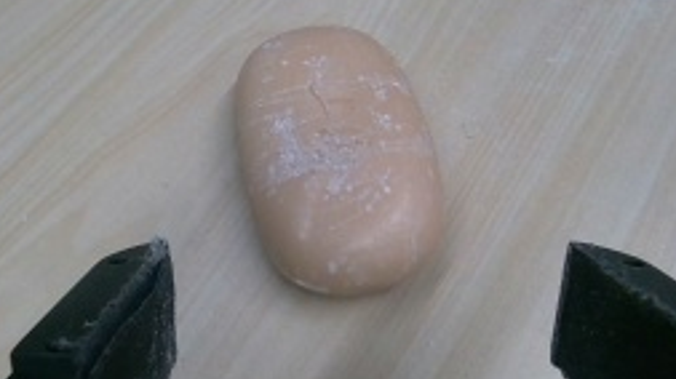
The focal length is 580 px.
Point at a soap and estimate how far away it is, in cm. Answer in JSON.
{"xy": [338, 156], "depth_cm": 16.2}
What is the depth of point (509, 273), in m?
0.18
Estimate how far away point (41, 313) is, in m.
0.17
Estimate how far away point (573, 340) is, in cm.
9.3
